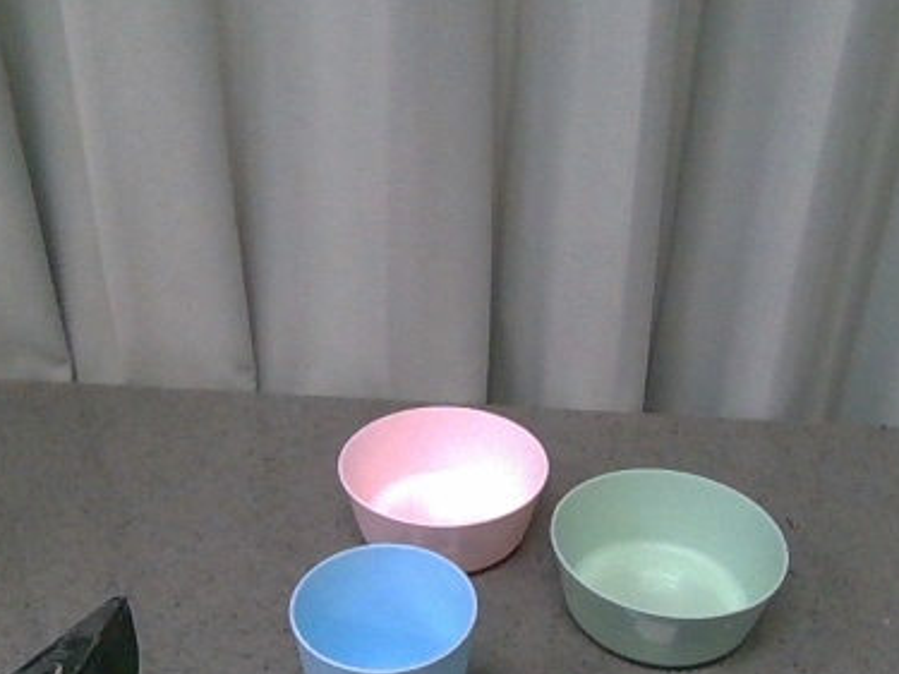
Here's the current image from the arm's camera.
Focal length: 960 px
### Still short of the cup at pixel <384, 615> after the jaws advance 20 cm straight ahead? Answer yes or no.
Yes

### Please say if the cup at pixel <384, 615> is on the left or right of the tool.
left

